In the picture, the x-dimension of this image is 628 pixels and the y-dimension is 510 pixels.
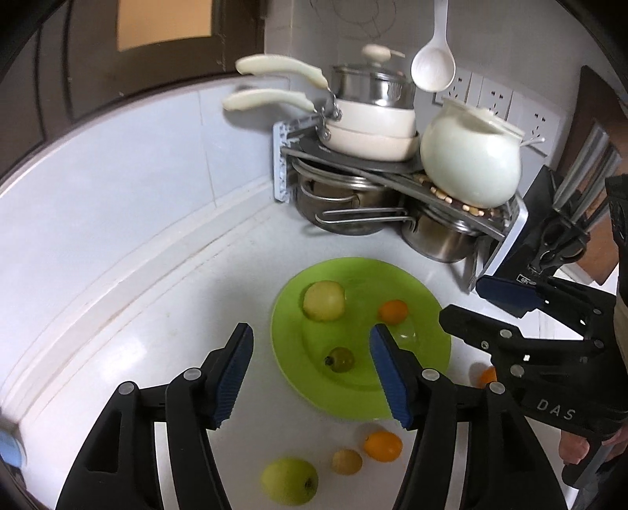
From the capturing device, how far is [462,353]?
0.856 feet

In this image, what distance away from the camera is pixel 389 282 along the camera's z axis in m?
0.33

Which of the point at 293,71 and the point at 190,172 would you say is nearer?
the point at 293,71

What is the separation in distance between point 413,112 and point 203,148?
0.32m

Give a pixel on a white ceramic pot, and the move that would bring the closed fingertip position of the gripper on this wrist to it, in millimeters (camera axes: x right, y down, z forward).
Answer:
[471,157], offset (186, -161, 84)

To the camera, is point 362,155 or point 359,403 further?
point 362,155

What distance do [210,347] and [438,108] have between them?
0.56 m

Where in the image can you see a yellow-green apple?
(288, 481)

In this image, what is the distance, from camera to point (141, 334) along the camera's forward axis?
255 mm

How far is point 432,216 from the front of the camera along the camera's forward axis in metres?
0.33

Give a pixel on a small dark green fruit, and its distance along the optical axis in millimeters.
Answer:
[340,359], 231 millimeters

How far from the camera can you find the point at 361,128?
29.8 centimetres

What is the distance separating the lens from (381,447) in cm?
16.8

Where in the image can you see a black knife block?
[528,225]

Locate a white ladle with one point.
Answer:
(434, 67)

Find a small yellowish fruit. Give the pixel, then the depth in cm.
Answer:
(346, 462), 16.2 cm

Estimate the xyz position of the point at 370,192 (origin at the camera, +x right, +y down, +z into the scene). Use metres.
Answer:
(0.088, -0.111, 0.344)

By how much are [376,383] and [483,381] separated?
0.14 meters

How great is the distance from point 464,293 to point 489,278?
0.723 feet

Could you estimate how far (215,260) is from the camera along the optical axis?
357 millimetres

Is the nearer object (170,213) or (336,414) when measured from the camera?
(336,414)

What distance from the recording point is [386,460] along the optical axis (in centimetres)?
16.4

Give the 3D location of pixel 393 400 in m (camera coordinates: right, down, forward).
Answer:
(0.029, 0.048, 0.073)
